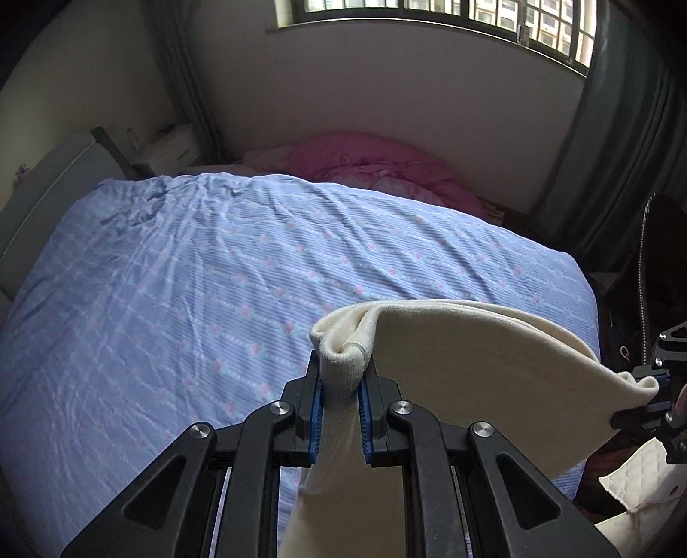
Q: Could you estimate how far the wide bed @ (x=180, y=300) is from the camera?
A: About 44.6 cm.
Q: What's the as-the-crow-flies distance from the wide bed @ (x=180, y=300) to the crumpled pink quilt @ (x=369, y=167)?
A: approx 94.1 cm
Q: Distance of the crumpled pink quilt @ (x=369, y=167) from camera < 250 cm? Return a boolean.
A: True
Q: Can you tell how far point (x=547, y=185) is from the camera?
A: Around 94.8 cm.
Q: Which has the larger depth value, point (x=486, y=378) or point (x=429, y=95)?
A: Point (x=429, y=95) is further away.
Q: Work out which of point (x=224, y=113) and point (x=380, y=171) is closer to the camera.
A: Looks like point (x=380, y=171).
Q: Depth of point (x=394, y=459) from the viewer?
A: I'd estimate 6.3 cm.
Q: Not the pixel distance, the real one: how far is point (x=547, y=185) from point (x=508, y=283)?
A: Straight line: 104.4 cm.
